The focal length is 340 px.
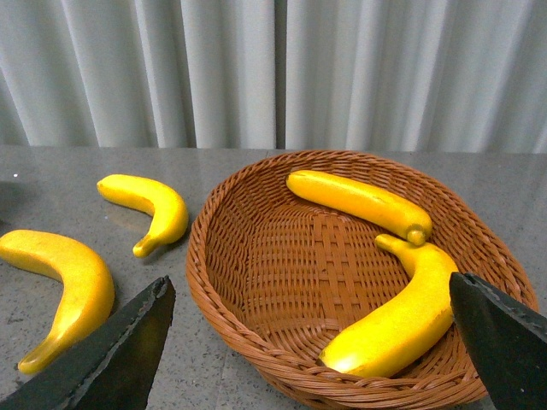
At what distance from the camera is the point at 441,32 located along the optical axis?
1.763ft

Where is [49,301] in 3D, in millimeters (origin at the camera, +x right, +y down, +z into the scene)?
(-203, 84, 306)

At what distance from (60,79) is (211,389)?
642 mm

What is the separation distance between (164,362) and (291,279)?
4.95 inches

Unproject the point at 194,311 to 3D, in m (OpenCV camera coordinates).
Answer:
(-0.069, 0.088, 0.294)

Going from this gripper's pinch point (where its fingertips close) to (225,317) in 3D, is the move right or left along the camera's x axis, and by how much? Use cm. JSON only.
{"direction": "left", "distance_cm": 3.8}

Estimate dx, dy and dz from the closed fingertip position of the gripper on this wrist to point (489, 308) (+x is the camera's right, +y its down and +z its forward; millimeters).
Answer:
(46, 2, -16)

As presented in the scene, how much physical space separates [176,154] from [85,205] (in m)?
0.20

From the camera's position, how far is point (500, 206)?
456 millimetres

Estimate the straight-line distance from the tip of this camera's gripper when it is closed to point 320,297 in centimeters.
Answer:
20.5

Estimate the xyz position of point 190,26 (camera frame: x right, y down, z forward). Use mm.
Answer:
(-136, -298, 549)

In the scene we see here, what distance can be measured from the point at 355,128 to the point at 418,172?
26.6cm

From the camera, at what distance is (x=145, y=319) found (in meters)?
0.08

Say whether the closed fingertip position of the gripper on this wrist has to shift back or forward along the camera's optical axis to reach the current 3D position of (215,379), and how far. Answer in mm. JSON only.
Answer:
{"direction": "forward", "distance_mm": 139}

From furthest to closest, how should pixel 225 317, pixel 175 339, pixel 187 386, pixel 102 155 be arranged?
pixel 102 155 > pixel 175 339 > pixel 187 386 > pixel 225 317

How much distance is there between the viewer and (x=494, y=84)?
57.8 cm

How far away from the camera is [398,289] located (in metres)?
0.30

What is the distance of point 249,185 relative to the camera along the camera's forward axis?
0.40 metres

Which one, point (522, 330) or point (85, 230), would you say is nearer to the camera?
point (522, 330)

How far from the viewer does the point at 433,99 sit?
0.60m

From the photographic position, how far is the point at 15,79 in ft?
1.98

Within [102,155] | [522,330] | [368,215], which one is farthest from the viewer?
[102,155]

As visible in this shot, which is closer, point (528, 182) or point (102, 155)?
point (528, 182)

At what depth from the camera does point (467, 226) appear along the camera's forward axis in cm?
30.6

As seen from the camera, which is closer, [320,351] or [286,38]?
[320,351]

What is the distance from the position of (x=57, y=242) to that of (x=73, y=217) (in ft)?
0.39

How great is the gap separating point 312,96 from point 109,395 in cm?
60.2
